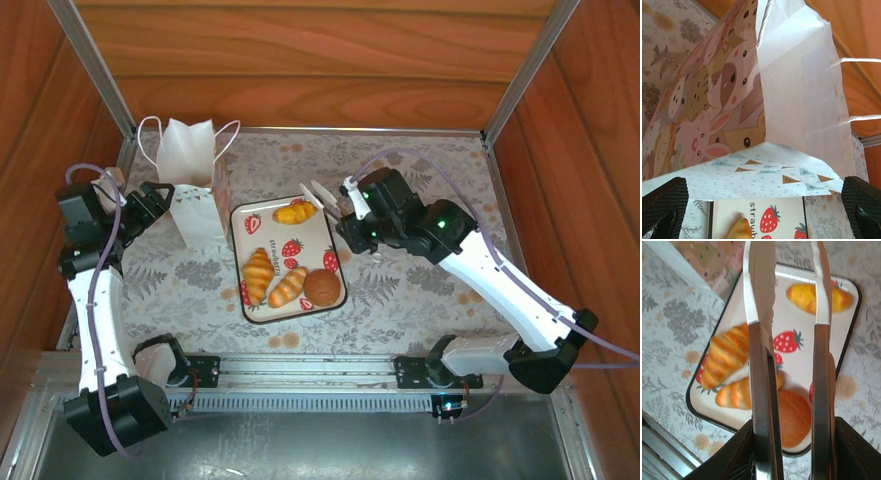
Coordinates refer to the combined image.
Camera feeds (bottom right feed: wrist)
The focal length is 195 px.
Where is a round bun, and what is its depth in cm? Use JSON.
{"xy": [795, 415], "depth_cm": 30.8}
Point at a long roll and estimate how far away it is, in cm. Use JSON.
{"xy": [733, 393], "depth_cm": 34.4}
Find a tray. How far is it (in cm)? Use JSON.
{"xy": [795, 320], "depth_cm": 39.6}
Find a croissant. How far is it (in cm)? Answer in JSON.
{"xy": [725, 357], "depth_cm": 35.2}
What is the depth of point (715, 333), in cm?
40.2
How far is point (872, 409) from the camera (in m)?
0.341
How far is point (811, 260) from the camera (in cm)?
42.5
